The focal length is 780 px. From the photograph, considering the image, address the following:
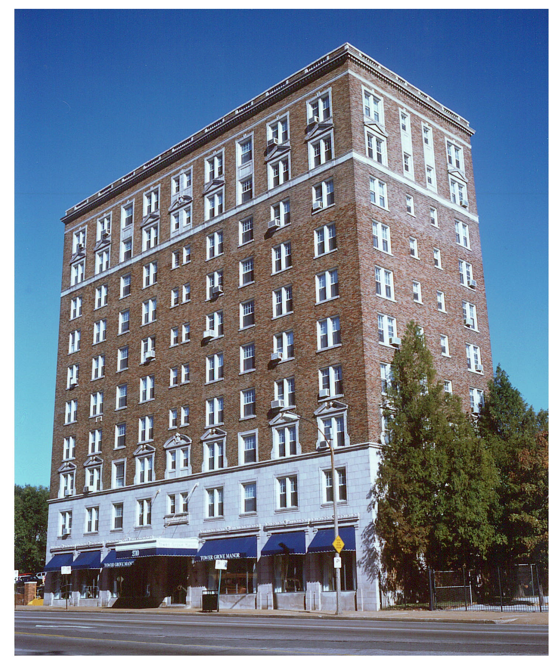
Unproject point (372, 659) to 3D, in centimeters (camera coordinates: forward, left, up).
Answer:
(1698, -211, -719)

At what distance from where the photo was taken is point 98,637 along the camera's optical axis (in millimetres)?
24172

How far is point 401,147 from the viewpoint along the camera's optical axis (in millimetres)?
54625

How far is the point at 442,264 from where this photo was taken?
181ft

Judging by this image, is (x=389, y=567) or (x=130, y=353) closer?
(x=389, y=567)

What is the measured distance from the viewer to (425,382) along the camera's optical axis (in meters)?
46.5

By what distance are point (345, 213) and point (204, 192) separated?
51.2 ft

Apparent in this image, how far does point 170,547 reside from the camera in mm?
50625

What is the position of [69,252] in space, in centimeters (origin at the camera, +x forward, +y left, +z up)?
(7381, 1973, 756)

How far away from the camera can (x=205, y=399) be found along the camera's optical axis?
5491cm

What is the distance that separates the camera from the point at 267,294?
52.6m

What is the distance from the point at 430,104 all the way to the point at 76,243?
34983 mm

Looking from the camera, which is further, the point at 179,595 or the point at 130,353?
the point at 130,353

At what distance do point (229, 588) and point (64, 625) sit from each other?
1918 centimetres

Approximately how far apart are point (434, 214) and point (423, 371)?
1632 centimetres

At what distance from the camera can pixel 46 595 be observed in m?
63.2

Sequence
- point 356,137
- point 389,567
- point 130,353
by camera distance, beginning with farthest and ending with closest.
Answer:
1. point 130,353
2. point 356,137
3. point 389,567

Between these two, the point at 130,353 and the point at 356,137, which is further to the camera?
the point at 130,353

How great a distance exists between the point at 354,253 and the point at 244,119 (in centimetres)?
1755

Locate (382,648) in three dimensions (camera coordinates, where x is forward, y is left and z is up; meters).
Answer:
(18.98, -2.60, -7.77)

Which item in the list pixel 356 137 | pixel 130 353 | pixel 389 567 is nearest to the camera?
pixel 389 567

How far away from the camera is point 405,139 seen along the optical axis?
55375mm

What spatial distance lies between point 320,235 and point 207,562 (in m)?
22.8
